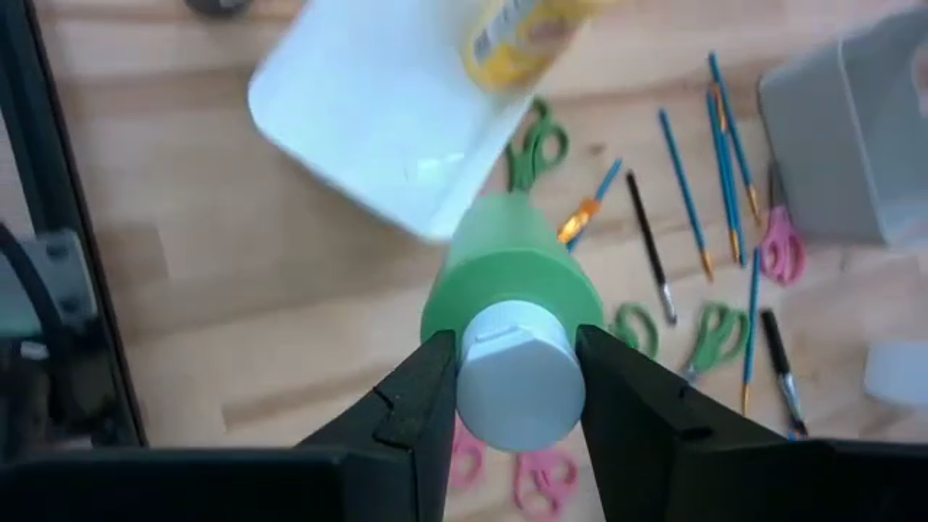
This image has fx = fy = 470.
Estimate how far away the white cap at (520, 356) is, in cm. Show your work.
Actual size ~ 3.2 cm
Endpoints: (520, 300), (520, 451)
Apparent size = 451 - 300 = 151 px
Depth = focal length * actual size / apparent size = 470 * 3.2 / 151 = 10.0 cm
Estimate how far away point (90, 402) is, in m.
0.233
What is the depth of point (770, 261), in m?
0.470
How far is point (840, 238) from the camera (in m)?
0.434
